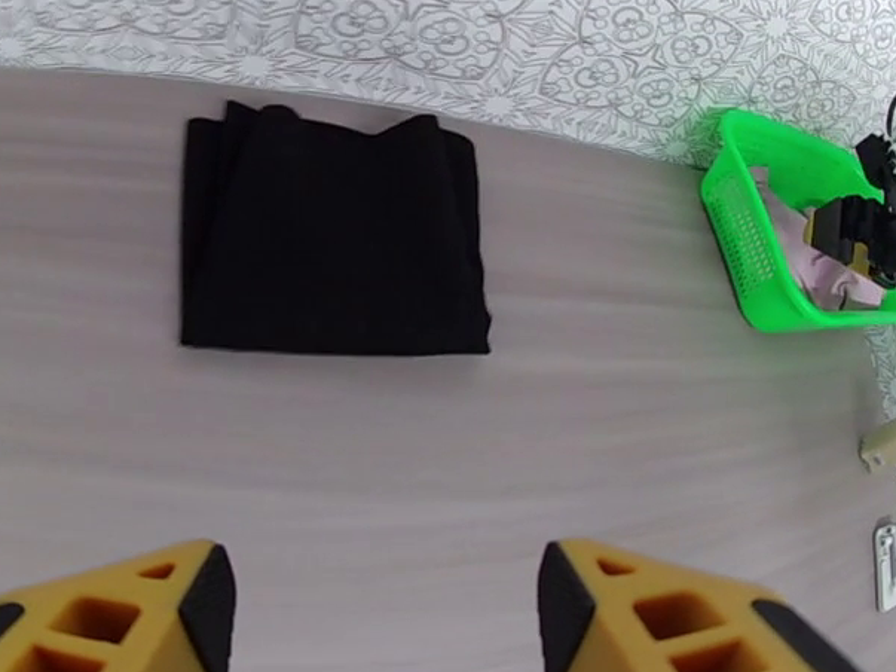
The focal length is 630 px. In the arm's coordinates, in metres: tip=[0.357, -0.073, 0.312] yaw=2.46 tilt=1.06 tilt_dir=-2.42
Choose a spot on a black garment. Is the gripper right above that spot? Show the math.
Black garment: pixel (335, 234)
Where the gripper would land: (234, 603)
Offset right in the picture ≈ 0.051 m
Offset up in the picture ≈ 0.258 m
Picture right, in the arm's axes = (cos(yaw), sin(yaw)) = (cos(2.46), sin(2.46)) = (-0.777, 0.630)
Picture up, in the arm's axes = (-sin(yaw), cos(yaw)) = (-0.630, -0.777)
Move = offset right × picture right + offset up × picture up = 0.051 × (-0.777, 0.630) + 0.258 × (-0.630, -0.777) = (-0.202, -0.168) m
New position = tip + move = (0.357, -0.073) + (-0.202, -0.168) = (0.155, -0.241) m
Distance to move = √((-0.202)² + (-0.168)²) = 0.263 m
Lined up (within 0.02 m)? 0.263 ≥ 0.02, so no
